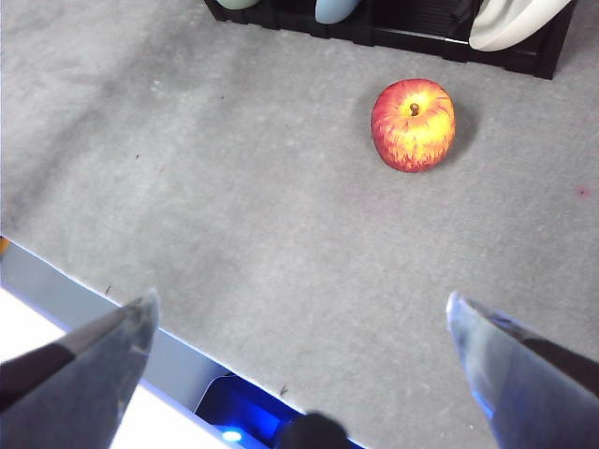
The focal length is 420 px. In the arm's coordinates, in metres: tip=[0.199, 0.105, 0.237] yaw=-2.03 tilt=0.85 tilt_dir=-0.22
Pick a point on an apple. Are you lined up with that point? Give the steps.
Apple: at (413, 122)
Where the gripper would land, going straight down: (378, 378)
Offset right in the picture ≈ 0.047 m
Offset up in the picture ≈ 0.185 m
Picture right, in the arm's axes = (cos(yaw), sin(yaw)) = (cos(-2.03), sin(-2.03)) = (-0.443, -0.896)
Picture up, in the arm's axes = (-sin(yaw), cos(yaw)) = (0.896, -0.443)
Move = offset right · picture right + offset up · picture up = 0.047 · (-0.443, -0.896) + 0.185 · (0.896, -0.443) = (0.145, -0.124) m
Target = tip + move = (0.199, 0.105) + (0.145, -0.124) = (0.344, -0.019) m
Distance to move = √(0.145² + (-0.124)²) = 0.191 m
Lined up (within 0.02 m)? 0.191 ≥ 0.02, so no
